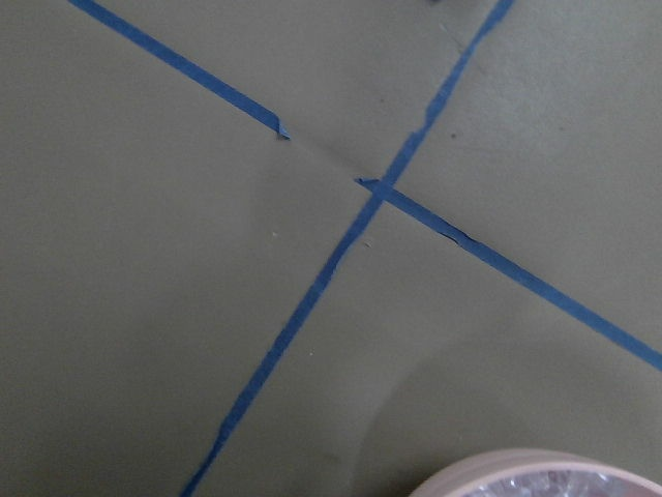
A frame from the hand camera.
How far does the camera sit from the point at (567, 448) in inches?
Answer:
12.7 inches
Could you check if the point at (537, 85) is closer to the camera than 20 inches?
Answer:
Yes
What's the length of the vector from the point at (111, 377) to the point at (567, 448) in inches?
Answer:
12.3 inches
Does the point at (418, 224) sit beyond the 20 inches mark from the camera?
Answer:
No
